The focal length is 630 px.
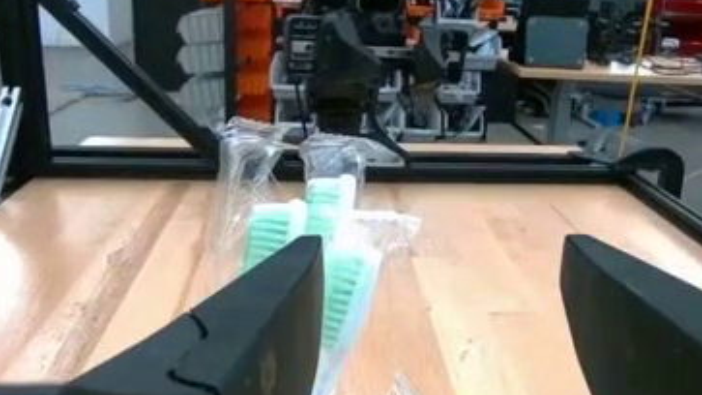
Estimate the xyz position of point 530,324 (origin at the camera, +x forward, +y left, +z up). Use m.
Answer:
(0.472, -0.136, -0.095)

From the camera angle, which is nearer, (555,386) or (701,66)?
(555,386)

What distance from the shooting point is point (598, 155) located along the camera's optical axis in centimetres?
82.9

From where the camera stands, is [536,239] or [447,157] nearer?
[536,239]

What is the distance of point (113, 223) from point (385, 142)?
0.33m

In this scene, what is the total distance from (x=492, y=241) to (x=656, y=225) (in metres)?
0.20

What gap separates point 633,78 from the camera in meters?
2.21

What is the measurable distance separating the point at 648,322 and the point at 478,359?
368mm

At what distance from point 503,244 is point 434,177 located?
0.614 ft

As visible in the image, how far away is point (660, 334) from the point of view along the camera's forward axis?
0.07 meters

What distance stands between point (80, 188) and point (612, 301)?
0.71 metres

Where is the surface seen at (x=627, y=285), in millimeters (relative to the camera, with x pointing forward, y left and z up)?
(82, -37, -12)

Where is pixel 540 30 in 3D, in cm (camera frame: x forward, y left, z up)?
(223.8, -70.3, 61.9)

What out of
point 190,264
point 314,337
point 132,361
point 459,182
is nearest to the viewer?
point 132,361

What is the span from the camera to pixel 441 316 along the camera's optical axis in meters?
0.48

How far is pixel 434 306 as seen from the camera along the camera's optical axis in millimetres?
493

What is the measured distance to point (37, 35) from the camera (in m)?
0.70

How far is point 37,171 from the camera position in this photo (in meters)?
0.74

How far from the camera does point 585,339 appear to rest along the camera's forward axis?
9.5cm

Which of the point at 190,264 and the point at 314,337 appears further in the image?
the point at 190,264

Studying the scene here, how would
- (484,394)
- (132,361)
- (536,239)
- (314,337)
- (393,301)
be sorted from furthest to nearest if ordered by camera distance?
(536,239)
(393,301)
(484,394)
(314,337)
(132,361)

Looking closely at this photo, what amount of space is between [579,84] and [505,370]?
7.415 feet

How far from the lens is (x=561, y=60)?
2278 mm
